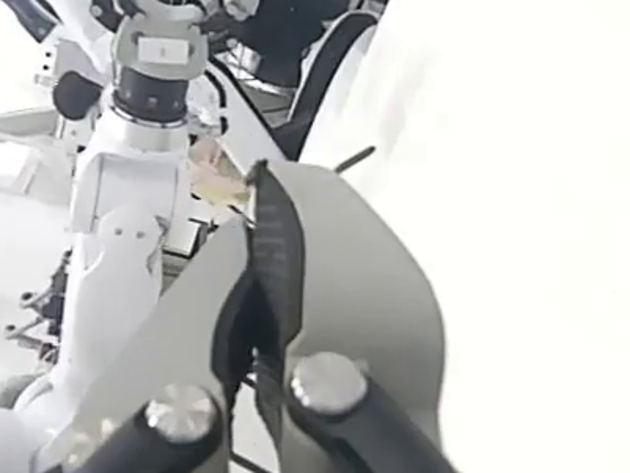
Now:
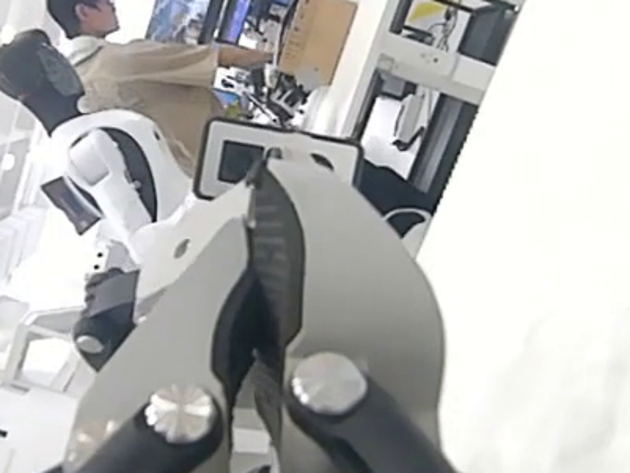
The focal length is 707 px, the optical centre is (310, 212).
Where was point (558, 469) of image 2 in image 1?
[455, 235]
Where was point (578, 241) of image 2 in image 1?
[482, 68]
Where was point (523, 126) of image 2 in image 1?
out of view
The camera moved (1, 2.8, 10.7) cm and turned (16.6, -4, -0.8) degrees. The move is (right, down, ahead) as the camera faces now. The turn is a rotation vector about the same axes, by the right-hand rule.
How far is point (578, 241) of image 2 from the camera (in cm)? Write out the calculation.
Same point in image 1: (482, 68)
Lens distortion: small
With the camera's turn undone = (482, 68) rotated by (-16.6, 4, 0.8) degrees = (533, 277)
Shift in x = 533 − 578 = -45 px
Pixels from centre = 533 − 310 = 223 px
Depth = (focal length × move right − pixels from centre × move ahead) / shift = (707 × 1 − 223 × 10.7) / (-45) = (707 − 2386.1) / (-45) = -1679.1 / (-45) = 37.3 cm
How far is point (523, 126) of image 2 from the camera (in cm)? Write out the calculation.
Same point in image 1: out of view, so can't triangulate
Depth by eye ≈ 48.1 cm
